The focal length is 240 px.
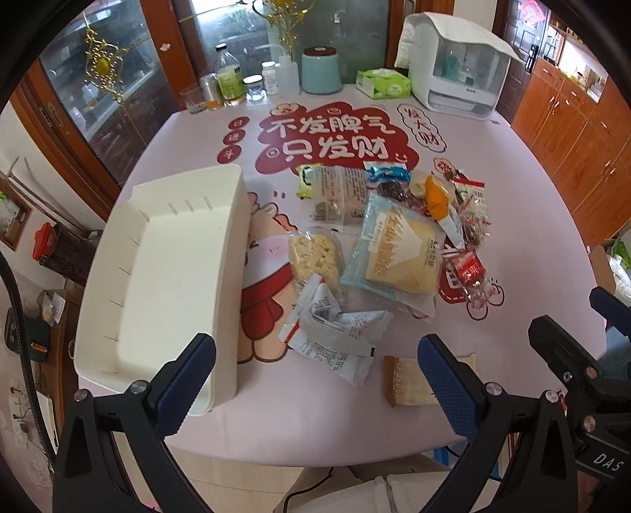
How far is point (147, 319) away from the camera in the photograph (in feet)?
0.987

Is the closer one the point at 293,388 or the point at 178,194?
the point at 293,388

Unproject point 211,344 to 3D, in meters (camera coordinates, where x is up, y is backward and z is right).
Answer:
(-0.036, -0.102, -0.048)

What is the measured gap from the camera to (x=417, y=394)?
0.234 meters

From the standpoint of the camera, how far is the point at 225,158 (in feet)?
1.444

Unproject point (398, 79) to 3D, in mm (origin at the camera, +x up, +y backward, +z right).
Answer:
(509, -480, 230)

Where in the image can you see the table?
(532, 245)

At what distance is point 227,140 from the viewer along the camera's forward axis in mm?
470

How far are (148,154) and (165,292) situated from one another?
447mm

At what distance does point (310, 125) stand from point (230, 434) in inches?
22.78

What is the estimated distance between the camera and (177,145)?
492mm

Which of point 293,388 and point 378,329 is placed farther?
point 293,388

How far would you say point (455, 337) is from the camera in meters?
0.270

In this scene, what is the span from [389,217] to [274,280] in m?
0.173

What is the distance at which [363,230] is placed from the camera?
29.9 cm

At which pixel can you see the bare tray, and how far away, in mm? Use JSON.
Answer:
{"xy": [174, 272], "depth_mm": 332}

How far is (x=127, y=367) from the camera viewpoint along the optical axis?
26.8 centimetres

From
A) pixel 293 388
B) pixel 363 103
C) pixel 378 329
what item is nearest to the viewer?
pixel 378 329

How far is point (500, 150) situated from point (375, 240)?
0.512 m
